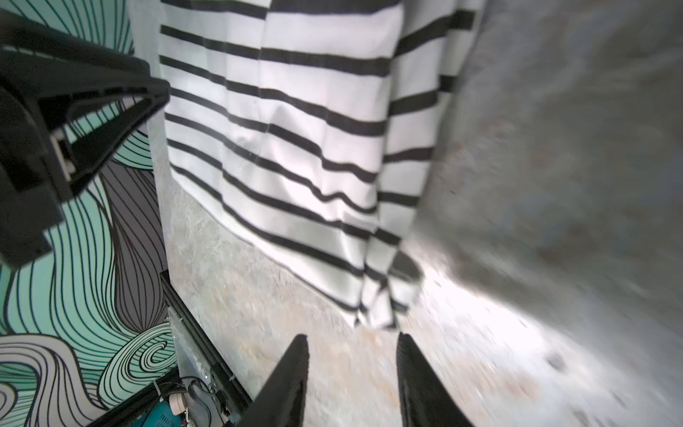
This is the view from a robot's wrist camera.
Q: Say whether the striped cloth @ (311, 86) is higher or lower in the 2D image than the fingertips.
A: higher
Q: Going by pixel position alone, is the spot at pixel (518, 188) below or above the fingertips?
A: above
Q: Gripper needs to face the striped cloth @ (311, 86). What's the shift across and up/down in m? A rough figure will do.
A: 0.02 left and 0.09 up
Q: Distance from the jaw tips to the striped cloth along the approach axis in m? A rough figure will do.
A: 0.06
